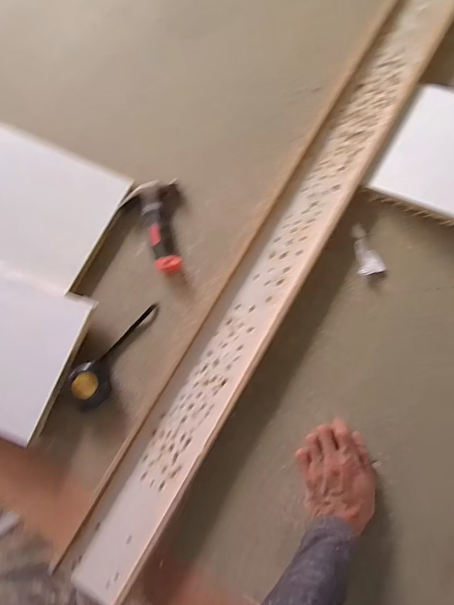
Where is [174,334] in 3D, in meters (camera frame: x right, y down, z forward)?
(-0.079, 0.050, 0.599)

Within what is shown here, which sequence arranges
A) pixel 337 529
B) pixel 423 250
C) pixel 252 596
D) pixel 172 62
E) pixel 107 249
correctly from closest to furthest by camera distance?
pixel 337 529 < pixel 252 596 < pixel 423 250 < pixel 107 249 < pixel 172 62

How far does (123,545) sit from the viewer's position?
0.542 m

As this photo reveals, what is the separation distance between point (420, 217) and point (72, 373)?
0.590 m

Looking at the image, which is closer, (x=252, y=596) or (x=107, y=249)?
(x=252, y=596)

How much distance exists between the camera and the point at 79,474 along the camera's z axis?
23.25 inches

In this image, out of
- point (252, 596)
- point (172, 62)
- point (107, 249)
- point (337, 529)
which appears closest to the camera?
point (337, 529)

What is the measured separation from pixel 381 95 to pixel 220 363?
531 mm

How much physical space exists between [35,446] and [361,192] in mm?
631

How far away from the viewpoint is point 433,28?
62.6 cm

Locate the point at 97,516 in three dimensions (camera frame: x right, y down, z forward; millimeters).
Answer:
(-178, 298, 551)

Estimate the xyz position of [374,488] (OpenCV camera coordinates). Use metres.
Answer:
(0.203, 0.253, 0.506)

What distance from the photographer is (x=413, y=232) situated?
0.583 m

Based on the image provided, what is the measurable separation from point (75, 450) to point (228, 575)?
0.285 metres

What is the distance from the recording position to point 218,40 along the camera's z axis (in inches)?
27.22

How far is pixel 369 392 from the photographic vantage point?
0.558 meters

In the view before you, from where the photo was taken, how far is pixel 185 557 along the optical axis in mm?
547

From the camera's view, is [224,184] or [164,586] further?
[224,184]

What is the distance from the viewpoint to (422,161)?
1.962ft

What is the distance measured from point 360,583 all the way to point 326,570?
0.092 meters

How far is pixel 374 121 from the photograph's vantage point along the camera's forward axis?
617 millimetres

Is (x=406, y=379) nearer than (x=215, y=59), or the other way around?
(x=406, y=379)

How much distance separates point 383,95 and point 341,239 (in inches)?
10.64
